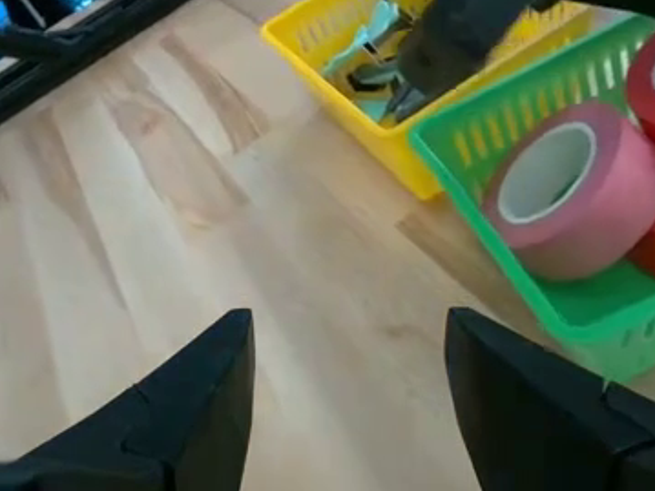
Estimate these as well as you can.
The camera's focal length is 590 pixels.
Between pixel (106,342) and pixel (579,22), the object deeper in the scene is pixel (106,342).
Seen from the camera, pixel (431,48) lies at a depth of 171 mm.
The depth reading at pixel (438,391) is 217 mm.
